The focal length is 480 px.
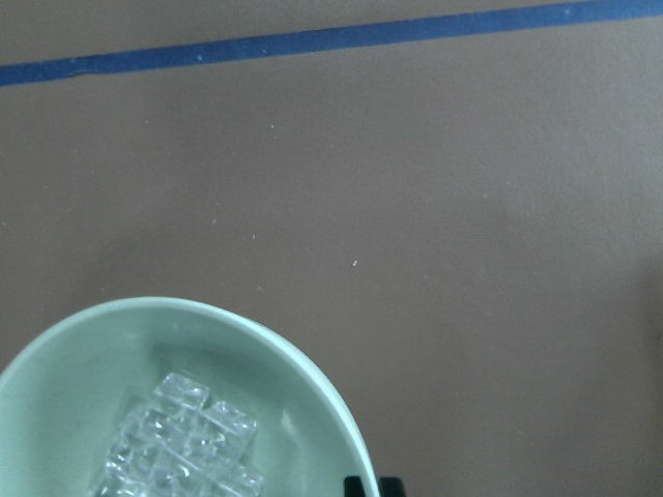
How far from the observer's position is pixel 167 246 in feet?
0.73

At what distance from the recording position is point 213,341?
0.629ft

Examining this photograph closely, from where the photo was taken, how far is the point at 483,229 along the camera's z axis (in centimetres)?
21.7

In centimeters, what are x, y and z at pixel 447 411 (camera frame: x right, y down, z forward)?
(5.2, 7.4, 21.6)

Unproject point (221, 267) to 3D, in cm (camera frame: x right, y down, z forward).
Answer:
(-5.1, 1.0, 22.1)

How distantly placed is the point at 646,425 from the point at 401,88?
7.37 inches

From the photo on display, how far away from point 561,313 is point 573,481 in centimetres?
7.6

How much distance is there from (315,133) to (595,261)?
0.456ft

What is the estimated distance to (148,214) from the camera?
22.3 centimetres

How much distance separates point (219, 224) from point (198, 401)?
78 millimetres

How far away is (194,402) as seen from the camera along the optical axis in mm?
190

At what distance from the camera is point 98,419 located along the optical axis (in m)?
0.19

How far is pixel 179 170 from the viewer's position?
0.22m

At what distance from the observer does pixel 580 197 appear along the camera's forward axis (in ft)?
0.71

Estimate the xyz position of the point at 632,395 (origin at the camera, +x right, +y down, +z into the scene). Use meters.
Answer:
(0.134, 0.066, 0.213)

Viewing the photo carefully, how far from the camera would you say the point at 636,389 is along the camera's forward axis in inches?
8.40

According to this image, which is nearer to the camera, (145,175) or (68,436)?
(68,436)

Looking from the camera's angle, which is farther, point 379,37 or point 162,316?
point 379,37

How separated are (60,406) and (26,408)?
1.2 cm

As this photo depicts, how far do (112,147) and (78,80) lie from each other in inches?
1.42

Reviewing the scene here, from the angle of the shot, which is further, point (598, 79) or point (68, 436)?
point (598, 79)
